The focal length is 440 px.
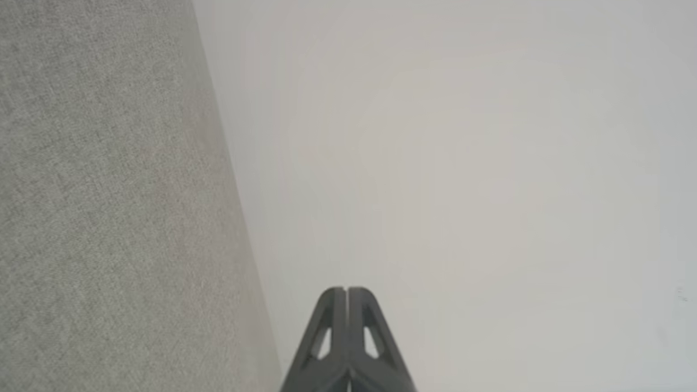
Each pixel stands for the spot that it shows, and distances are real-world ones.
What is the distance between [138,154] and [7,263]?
9.8 cm

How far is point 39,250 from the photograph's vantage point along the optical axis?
0.567ft

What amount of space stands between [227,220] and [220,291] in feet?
0.199

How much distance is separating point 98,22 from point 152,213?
0.331ft

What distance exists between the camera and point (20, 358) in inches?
6.24

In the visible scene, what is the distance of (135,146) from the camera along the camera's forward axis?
24.4 cm

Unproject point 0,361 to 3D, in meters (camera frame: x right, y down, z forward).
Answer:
(-0.125, 0.059, 0.151)

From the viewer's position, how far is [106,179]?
0.216 m

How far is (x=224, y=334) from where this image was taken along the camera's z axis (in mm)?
326

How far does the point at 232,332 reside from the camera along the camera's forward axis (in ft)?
1.117

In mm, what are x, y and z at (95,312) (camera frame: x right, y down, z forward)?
(-116, 54, 198)

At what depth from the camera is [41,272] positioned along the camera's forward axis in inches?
6.79

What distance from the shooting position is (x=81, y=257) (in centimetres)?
19.4

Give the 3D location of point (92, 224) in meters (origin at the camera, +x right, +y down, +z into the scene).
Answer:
(-0.119, 0.014, 0.204)

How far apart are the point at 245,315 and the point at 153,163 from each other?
17.1 cm

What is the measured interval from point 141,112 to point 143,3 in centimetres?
7.2

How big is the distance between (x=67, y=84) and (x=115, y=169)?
1.76 inches

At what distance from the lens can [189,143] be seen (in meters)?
0.309
